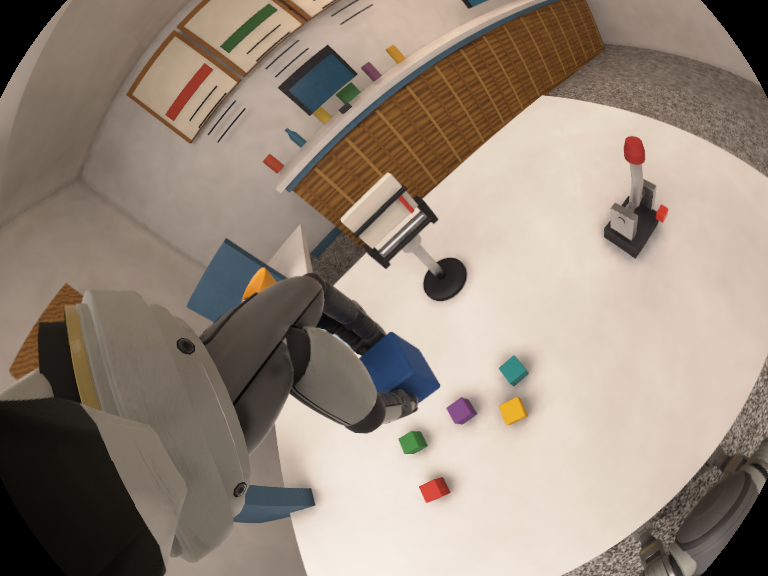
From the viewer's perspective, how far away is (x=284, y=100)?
1.883 m

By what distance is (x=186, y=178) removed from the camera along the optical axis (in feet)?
6.334

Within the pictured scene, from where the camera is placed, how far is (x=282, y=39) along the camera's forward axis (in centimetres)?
141.0

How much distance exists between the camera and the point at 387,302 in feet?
2.182

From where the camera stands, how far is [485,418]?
1.216 feet

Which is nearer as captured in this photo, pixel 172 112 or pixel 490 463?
pixel 490 463

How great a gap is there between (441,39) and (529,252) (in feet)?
8.360

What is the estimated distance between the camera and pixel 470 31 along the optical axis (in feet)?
4.117

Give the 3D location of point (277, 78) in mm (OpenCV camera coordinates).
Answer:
(-1003, -1973, 1720)

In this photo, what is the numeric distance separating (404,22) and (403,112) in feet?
4.691

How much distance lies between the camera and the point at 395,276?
2.281ft

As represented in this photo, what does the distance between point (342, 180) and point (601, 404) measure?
1.966 metres

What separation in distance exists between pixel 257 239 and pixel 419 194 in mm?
1820

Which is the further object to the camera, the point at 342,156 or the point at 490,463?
the point at 342,156

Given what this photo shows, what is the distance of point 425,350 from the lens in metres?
0.520

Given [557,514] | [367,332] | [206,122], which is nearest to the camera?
[367,332]

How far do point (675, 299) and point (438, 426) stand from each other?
18.88 inches

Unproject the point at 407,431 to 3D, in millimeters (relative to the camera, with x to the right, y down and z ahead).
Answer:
(46, 278, 447)

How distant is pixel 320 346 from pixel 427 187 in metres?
2.238

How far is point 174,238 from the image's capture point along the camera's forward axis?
2207mm

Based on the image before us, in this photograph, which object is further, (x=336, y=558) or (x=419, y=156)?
(x=419, y=156)

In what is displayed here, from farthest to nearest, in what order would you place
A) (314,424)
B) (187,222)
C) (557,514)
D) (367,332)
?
(187,222) > (314,424) > (557,514) > (367,332)

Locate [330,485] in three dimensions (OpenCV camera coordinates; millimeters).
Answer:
(-126, 465, 475)
